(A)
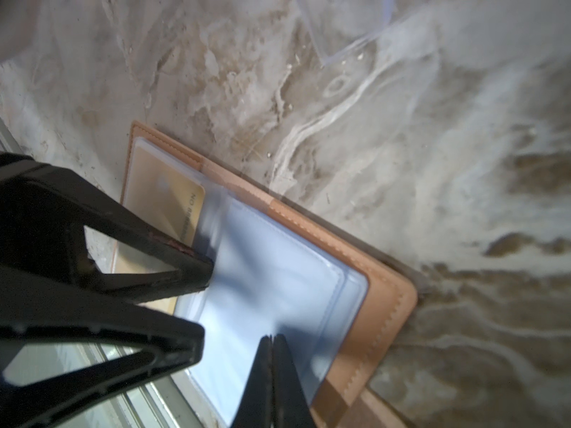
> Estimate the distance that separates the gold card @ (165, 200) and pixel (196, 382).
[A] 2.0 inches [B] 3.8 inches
B
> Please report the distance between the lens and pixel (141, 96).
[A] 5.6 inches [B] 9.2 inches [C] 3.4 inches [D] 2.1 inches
A
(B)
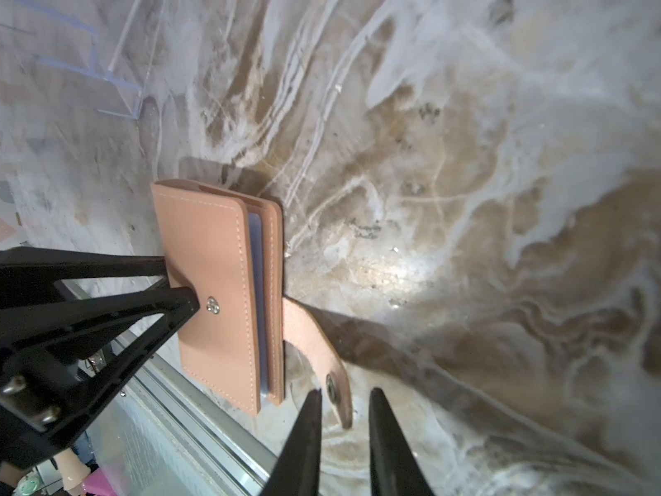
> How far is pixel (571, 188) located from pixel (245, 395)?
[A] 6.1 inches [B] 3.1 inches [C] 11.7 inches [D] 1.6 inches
A
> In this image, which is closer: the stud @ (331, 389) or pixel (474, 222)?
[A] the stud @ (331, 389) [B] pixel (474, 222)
B
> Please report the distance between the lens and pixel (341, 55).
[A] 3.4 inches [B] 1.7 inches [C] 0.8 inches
A
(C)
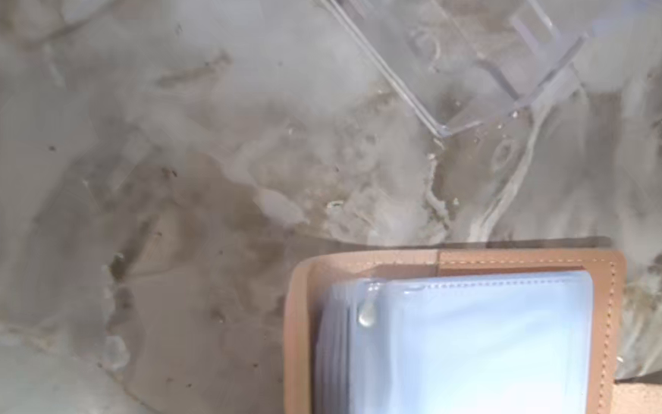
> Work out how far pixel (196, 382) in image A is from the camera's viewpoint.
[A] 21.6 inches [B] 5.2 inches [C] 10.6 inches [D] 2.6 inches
B
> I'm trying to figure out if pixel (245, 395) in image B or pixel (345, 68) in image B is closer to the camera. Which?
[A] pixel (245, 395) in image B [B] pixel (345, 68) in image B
B
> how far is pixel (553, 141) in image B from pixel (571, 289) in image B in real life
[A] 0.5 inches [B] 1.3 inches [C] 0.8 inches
B
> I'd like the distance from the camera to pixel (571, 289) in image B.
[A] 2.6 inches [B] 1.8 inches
A
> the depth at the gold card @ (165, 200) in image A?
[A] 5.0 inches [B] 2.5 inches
A
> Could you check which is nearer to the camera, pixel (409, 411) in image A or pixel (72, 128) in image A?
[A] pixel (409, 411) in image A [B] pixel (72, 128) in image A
A
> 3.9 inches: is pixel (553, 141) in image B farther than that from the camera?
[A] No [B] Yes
A
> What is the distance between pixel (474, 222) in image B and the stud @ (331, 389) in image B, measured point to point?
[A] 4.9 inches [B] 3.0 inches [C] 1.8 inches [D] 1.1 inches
B
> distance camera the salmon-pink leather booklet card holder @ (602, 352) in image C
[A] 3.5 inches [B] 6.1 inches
B
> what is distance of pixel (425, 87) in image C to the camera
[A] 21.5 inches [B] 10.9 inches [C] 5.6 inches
C
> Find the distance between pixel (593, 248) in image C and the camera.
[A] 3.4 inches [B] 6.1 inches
B
